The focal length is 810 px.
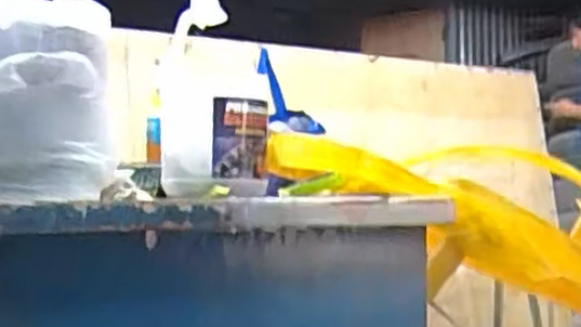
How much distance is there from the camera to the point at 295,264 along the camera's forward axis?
1.00m

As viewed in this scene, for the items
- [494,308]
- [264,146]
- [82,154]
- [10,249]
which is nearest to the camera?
[10,249]

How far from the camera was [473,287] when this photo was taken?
8.204 feet

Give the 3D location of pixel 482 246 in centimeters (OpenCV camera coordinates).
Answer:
(30.0, 13.0, 124.5)

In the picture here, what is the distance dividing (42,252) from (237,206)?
21.7cm

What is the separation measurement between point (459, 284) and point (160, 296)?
176.5 cm

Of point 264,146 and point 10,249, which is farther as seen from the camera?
point 264,146

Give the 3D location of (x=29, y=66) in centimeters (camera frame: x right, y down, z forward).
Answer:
(-28.2, -10.5, 90.0)

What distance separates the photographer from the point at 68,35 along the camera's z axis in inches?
37.78

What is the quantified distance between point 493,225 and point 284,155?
0.33m

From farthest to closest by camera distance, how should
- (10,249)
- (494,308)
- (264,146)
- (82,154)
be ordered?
(494,308) > (264,146) > (82,154) > (10,249)

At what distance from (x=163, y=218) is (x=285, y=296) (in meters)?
0.19

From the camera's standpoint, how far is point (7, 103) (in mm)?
898

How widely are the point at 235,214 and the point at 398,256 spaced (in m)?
0.24

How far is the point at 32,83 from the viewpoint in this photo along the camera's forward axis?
90.7cm

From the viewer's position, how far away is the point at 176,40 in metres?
2.36

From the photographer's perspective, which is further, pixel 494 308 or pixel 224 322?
pixel 494 308

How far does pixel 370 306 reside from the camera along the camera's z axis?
103.4cm

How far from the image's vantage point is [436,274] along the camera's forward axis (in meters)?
1.28

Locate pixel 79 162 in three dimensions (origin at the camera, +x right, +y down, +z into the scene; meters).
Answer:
(-0.244, -0.001, 0.960)

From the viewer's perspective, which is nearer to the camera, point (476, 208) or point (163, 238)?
point (163, 238)

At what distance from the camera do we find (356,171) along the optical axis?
3.698 feet

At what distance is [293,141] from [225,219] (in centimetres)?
26.3
